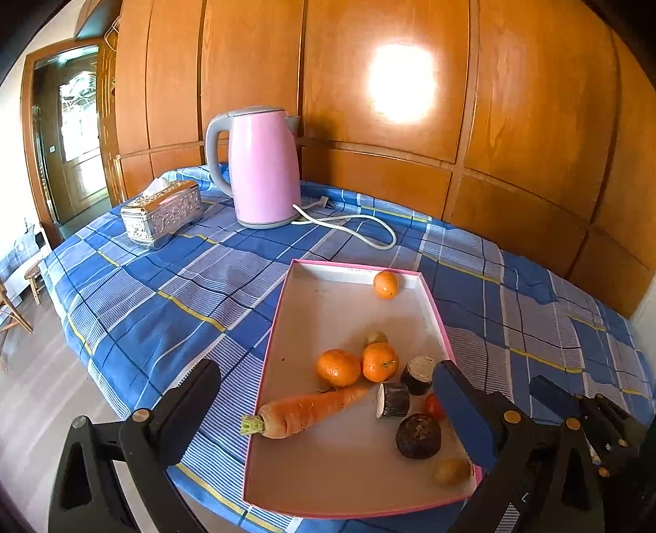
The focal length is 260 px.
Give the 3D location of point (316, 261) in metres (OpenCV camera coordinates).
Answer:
(-0.015, -0.007, 0.351)

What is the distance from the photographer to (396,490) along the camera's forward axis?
0.140 meters

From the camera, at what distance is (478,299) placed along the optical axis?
36.2cm

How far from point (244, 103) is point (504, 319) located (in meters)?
0.789

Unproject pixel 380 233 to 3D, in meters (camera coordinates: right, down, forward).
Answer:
(0.105, -0.067, 0.497)

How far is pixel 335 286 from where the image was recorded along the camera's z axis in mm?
351

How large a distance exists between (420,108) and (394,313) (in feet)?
1.422

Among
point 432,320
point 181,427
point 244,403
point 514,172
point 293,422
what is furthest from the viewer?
point 514,172

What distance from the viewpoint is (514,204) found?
447 millimetres

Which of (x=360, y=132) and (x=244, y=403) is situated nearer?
(x=244, y=403)

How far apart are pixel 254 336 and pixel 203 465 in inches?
6.17

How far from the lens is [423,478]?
148 millimetres

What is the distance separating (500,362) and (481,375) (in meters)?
0.048

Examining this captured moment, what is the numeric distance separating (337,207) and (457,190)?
0.292 meters

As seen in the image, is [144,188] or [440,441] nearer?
[440,441]

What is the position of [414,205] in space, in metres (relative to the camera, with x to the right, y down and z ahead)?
(0.202, -0.145, 0.560)

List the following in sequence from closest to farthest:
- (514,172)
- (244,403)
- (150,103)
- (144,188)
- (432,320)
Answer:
(244,403), (432,320), (514,172), (150,103), (144,188)

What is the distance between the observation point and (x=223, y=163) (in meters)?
0.699

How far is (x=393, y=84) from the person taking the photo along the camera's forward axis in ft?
1.416

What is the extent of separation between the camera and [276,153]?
16.95 inches

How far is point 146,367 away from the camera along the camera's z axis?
8.47 inches

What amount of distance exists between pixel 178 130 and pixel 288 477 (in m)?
1.006

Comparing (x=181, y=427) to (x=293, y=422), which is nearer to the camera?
(x=181, y=427)
